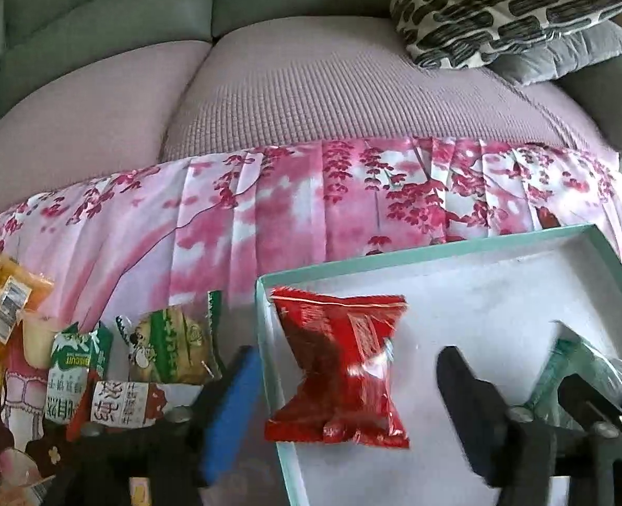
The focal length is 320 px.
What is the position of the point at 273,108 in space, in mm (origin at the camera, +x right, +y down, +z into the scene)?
(-47, -169, 349)

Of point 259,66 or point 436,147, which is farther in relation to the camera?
point 259,66

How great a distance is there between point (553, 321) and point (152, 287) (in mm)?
294

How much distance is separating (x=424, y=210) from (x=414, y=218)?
13mm

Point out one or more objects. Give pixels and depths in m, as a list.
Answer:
- teal-rimmed tray (453, 252): 0.198 m
- red snack packet (342, 370): 0.128 m
- green biscuit packet (167, 346): 0.167 m
- pink floral cloth (348, 192): 0.255 m

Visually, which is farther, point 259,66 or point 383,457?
point 259,66

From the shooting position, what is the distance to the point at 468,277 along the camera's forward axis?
0.207 meters

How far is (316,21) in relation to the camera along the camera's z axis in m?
0.574

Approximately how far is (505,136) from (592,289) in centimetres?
22.7

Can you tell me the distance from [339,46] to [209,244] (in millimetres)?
408

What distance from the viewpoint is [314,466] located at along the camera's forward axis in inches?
5.65

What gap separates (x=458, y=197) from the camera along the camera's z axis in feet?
0.843

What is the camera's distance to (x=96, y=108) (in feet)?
1.361

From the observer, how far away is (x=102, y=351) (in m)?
0.172

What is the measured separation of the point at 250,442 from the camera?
153mm

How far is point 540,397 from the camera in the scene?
0.132m

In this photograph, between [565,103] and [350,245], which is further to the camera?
[565,103]

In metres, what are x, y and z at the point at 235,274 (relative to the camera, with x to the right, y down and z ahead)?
(-0.052, 0.014, 0.214)
